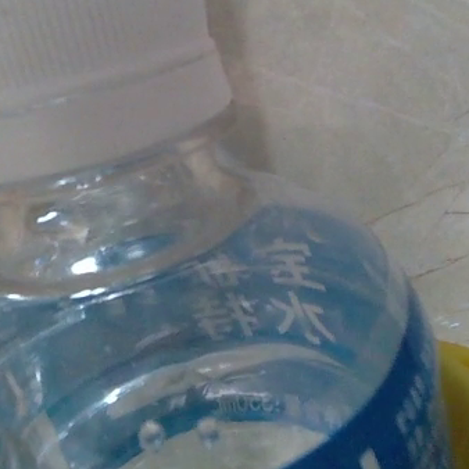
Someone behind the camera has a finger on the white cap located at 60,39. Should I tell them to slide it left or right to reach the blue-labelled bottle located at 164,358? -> Right
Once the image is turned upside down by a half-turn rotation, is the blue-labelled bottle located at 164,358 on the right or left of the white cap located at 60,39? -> Left
